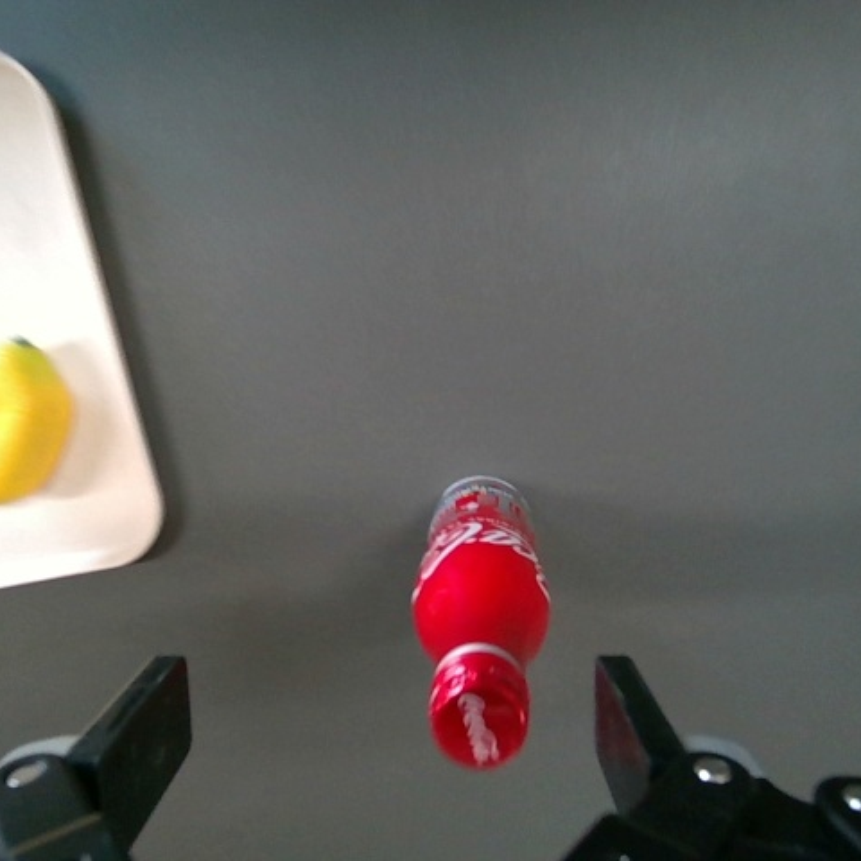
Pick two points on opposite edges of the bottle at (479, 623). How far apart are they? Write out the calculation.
Physical size: about 4.2 cm
Edge pixels: (415, 623), (547, 623)
Size in the image = 547 - 415 = 132 px
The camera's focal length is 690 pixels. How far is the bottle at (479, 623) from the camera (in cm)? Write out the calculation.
Distance = focal length * physical size / size in the image = 690 * 4.2 / 132 = 22.0 cm
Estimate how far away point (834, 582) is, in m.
0.348
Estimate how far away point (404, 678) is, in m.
0.366
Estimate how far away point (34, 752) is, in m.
0.102
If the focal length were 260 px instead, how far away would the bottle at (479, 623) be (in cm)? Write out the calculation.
Distance = focal length * physical size / size in the image = 260 * 4.2 / 132 = 8.3 cm
